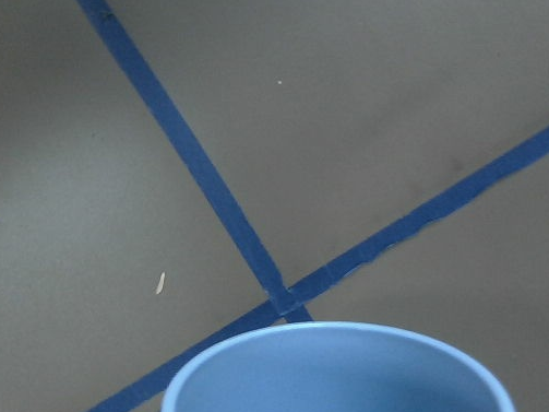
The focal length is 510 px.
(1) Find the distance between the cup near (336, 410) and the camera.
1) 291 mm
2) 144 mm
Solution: 2)
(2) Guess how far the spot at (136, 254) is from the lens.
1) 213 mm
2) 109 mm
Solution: 1)
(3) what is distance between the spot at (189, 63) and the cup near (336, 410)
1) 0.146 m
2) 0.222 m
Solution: 1)
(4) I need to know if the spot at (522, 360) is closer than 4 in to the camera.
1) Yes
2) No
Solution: 2)
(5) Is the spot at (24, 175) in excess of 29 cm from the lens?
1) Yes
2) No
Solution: 2)
